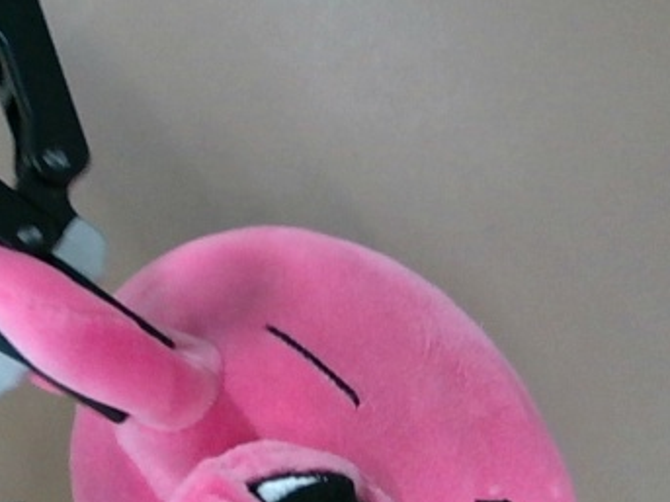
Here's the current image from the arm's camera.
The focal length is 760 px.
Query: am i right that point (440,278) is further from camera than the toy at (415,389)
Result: yes
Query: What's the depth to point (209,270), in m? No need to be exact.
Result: That's 0.22 metres.
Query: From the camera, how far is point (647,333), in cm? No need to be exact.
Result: It's 52 centimetres away.
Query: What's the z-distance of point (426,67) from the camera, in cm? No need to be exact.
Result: About 62 centimetres.
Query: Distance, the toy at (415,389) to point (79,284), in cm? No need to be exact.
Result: The distance is about 9 centimetres.
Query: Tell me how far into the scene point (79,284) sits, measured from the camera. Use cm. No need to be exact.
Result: Looks like 19 centimetres.
